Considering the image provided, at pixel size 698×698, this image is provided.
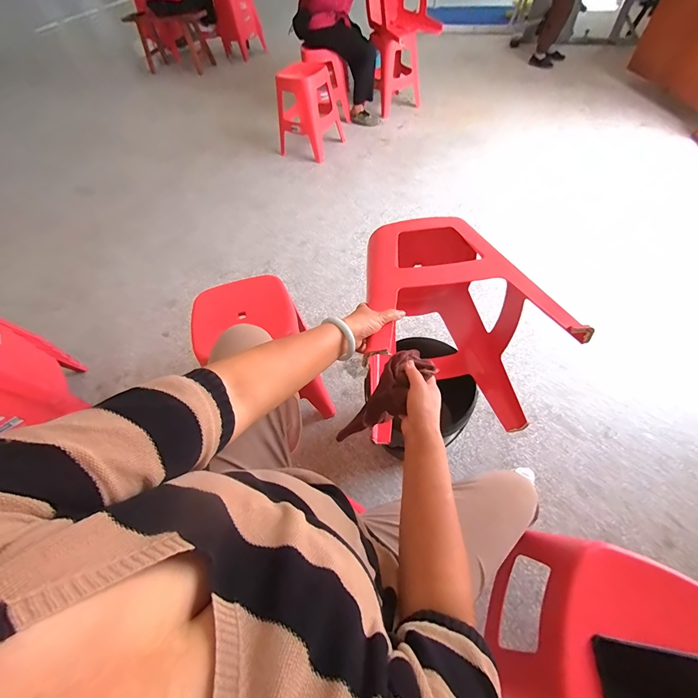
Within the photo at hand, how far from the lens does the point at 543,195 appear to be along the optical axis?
1.897 m

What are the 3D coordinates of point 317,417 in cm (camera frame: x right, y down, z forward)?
(-12.0, 25.7, 122.8)

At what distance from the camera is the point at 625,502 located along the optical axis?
1.008 m

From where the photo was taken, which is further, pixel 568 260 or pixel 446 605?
pixel 568 260

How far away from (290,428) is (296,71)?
233.4cm

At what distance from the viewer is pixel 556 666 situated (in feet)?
1.665

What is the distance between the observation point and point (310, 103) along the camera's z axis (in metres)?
2.054

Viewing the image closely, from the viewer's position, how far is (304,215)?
2.041m

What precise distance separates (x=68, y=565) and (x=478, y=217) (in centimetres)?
199.8

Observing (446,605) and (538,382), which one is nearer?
(446,605)

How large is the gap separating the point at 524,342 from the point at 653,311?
0.633 m

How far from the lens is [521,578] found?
931 mm

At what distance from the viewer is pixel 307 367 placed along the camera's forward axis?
17.61 inches

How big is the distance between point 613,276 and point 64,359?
8.062 ft

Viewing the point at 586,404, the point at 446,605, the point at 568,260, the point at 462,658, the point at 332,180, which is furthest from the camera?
the point at 332,180

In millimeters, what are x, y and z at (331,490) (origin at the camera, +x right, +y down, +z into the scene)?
(-24, 193, 444)

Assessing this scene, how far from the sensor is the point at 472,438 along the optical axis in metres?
1.155

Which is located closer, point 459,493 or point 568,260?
point 459,493

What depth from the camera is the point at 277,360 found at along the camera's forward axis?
410 mm

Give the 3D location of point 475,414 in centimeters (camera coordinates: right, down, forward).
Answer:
(46.6, 24.3, 119.9)

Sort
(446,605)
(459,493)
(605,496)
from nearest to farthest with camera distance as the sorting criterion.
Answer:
(446,605) < (459,493) < (605,496)

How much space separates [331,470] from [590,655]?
0.747 meters

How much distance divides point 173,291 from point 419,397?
5.038 ft
